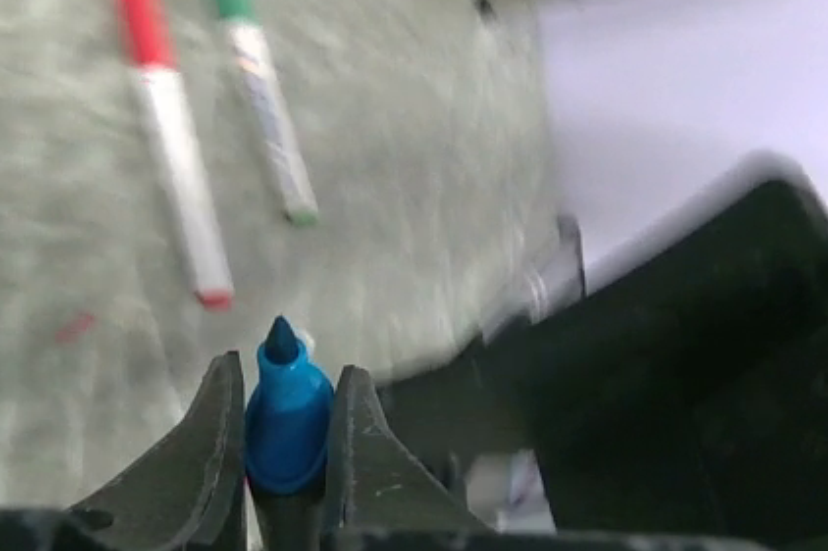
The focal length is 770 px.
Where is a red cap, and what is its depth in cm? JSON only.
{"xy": [138, 0], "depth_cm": 26.4}
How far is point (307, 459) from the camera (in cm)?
9.5
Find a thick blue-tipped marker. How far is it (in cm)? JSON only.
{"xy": [291, 400], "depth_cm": 11.7}
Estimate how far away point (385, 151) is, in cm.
43.3
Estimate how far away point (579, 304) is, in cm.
16.7
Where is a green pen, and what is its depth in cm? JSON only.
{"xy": [248, 40], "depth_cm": 31.3}
